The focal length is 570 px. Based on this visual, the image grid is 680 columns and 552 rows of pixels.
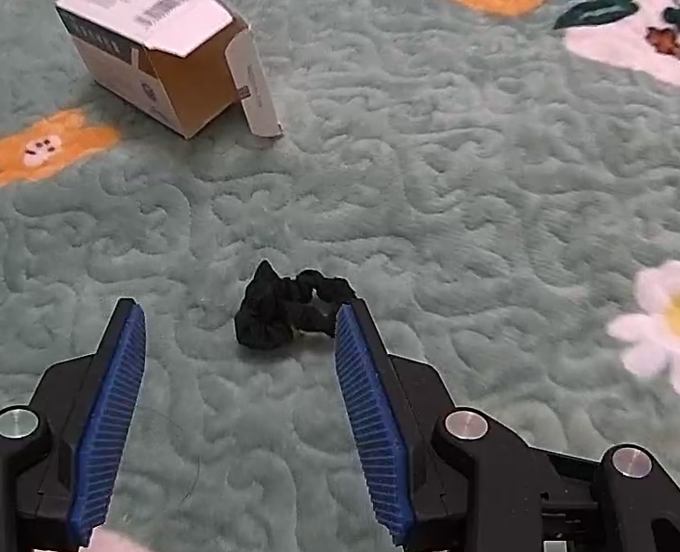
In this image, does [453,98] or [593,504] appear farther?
[453,98]

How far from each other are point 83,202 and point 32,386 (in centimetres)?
9.9

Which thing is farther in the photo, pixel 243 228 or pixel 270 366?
pixel 243 228

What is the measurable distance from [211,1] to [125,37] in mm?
44

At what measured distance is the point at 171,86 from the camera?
24.4 centimetres

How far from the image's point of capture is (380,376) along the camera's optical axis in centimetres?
10.1

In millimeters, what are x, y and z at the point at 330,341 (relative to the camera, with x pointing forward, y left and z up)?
(219, 3, -25)

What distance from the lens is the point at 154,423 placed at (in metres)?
0.206

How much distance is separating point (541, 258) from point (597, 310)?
32mm

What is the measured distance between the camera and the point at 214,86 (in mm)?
249

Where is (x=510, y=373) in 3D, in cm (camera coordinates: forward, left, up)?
(20.6, -6.3, -3.7)

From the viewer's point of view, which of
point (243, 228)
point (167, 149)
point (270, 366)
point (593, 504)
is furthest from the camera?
point (167, 149)

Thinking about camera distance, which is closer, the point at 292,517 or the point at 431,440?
the point at 431,440

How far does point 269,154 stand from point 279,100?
37 millimetres

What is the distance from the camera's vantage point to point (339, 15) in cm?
32.0

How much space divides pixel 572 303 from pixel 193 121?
0.191m

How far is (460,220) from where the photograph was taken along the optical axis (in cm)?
24.0

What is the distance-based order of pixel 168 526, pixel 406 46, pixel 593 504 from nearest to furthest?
pixel 593 504 → pixel 168 526 → pixel 406 46

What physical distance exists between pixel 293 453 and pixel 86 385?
0.119 m

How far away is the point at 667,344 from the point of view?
0.661 feet

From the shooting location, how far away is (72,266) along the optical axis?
0.810 ft

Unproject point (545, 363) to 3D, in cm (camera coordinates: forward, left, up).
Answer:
(20.6, -7.8, -3.5)

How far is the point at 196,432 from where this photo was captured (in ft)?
0.670
